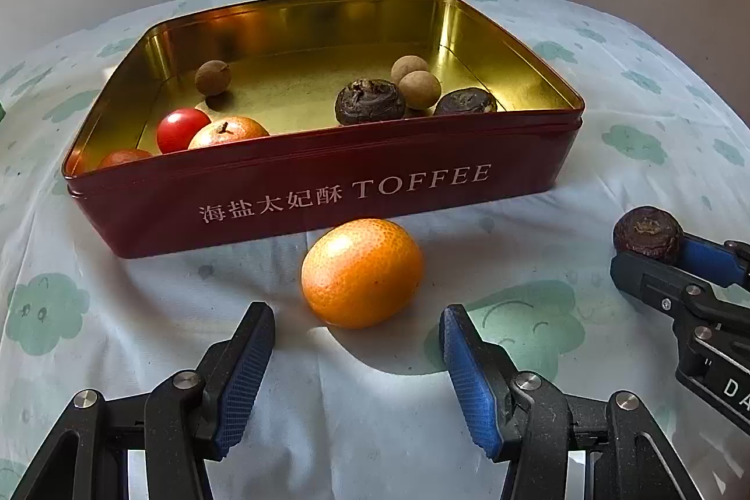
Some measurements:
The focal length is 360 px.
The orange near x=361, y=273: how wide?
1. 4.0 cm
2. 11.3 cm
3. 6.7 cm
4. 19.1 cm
1. 4.0 cm
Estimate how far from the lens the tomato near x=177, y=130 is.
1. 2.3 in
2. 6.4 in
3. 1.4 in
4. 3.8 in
2. 6.4 in
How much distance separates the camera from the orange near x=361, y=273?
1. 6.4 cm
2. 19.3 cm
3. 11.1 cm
3. 11.1 cm
